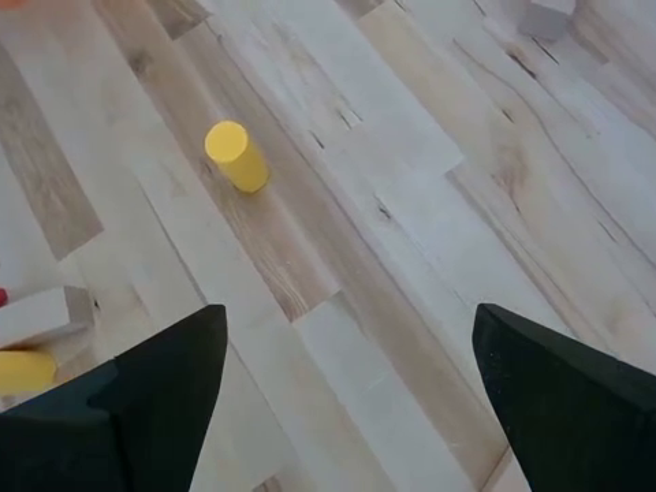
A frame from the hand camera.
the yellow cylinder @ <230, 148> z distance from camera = 28.9 centimetres
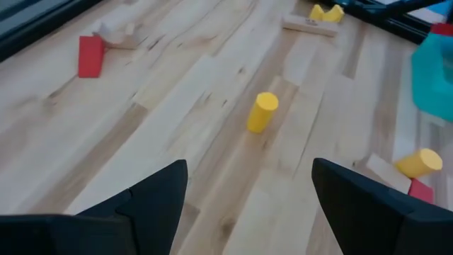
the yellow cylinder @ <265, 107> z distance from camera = 29.1 centimetres
